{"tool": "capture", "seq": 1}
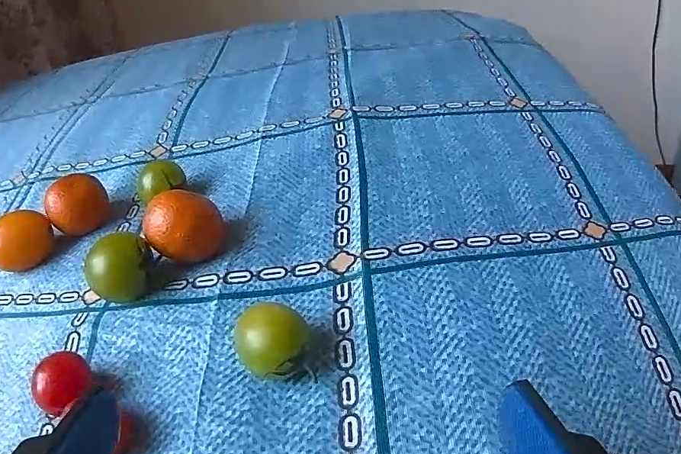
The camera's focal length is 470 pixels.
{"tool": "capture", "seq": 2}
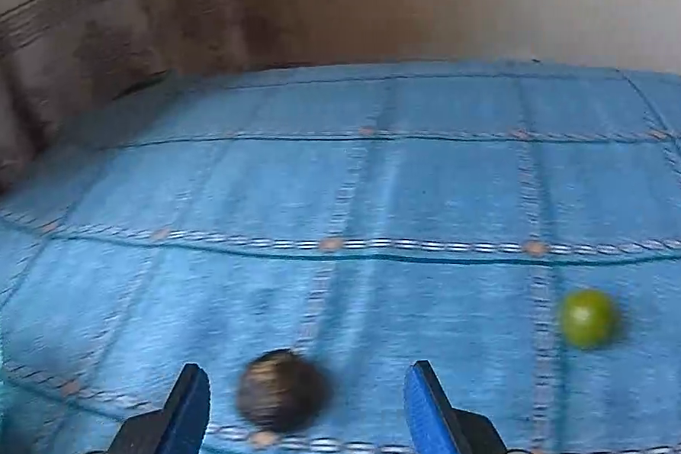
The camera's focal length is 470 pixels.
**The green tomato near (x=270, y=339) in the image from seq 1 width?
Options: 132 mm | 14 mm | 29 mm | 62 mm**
29 mm

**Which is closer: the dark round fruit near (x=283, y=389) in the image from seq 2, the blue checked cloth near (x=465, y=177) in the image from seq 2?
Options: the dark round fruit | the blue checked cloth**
the dark round fruit

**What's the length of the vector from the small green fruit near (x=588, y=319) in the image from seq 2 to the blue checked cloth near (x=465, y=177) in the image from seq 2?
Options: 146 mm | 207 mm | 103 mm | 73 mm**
146 mm

